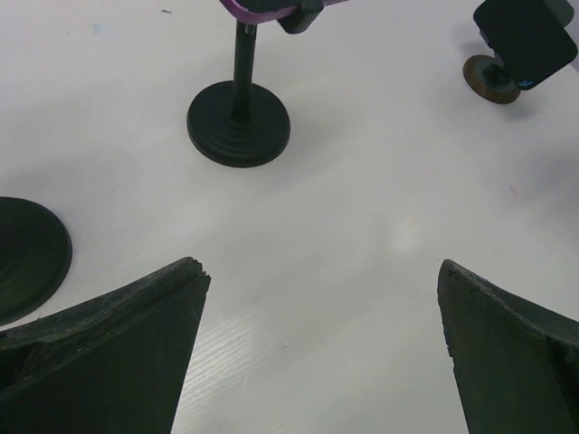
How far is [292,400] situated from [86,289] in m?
0.20

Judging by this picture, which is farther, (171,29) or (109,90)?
(171,29)

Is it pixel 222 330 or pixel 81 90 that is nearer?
pixel 222 330

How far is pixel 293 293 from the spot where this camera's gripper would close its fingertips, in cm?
23.2

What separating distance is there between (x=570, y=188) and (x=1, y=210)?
25.06 inches

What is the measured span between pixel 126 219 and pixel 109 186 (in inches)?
1.54

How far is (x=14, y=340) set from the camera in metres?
0.08

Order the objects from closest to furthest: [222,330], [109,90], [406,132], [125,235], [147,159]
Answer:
[222,330]
[125,235]
[147,159]
[109,90]
[406,132]

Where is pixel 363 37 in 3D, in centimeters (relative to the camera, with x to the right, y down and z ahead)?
(10.6, -25.8, 55.6)

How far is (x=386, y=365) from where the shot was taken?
35.5 centimetres

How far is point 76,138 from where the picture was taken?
41.6 centimetres

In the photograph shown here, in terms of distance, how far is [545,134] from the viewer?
52.8cm

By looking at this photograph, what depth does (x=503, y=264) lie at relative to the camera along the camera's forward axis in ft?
1.38

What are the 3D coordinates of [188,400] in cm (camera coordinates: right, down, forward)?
(-8.1, 14.8, 32.3)

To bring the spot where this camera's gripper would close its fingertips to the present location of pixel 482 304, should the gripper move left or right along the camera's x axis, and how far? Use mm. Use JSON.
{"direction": "right", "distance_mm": 39}

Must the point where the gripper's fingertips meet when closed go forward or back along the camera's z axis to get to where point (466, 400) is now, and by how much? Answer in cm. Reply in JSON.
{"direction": "back", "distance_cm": 3.9}

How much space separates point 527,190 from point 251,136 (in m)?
0.35

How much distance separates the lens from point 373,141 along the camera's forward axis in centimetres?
47.2

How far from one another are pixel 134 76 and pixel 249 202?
0.662 feet

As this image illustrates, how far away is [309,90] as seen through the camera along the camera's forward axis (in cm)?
49.4

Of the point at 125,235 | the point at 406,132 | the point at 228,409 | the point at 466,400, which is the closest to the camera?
the point at 466,400

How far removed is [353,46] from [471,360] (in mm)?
522

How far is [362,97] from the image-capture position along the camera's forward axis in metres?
0.50

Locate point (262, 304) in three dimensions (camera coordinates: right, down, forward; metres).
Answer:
(-0.024, 0.081, 0.366)

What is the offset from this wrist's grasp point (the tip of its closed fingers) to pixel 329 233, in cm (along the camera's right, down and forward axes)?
(3.1, -0.1, 25.9)

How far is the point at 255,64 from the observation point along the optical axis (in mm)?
499

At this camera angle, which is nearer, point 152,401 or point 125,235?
point 152,401
